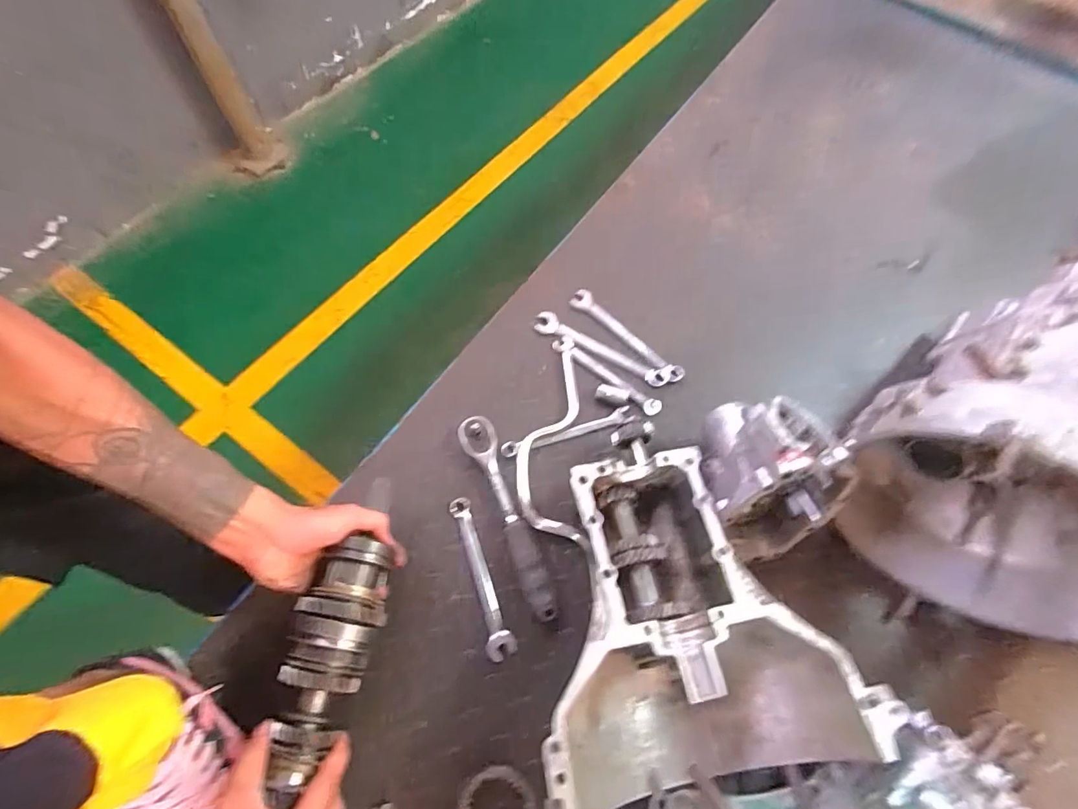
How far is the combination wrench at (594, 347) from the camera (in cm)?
69.0
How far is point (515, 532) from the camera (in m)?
0.567
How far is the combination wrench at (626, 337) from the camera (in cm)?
70.2
